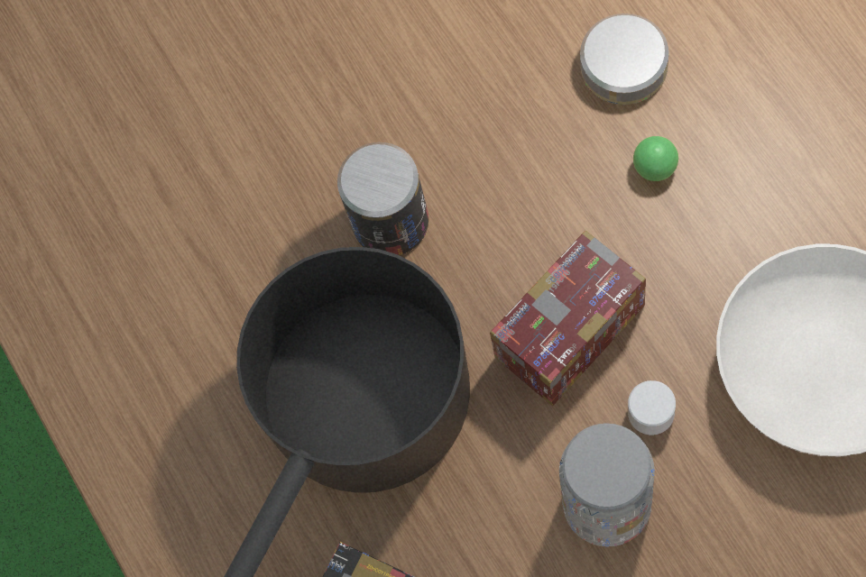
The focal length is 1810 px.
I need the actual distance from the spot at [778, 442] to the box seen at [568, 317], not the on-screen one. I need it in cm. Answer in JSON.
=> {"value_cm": 21}
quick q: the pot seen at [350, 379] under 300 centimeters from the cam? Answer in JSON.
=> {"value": true}
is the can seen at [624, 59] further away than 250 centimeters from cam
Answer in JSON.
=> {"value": false}
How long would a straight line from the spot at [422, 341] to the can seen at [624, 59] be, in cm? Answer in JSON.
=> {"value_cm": 33}
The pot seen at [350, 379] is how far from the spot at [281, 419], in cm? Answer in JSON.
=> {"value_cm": 7}
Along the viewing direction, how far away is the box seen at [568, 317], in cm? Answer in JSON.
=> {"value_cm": 162}
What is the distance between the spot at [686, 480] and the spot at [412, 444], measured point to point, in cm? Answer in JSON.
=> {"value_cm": 26}
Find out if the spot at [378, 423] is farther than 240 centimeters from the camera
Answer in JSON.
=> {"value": false}
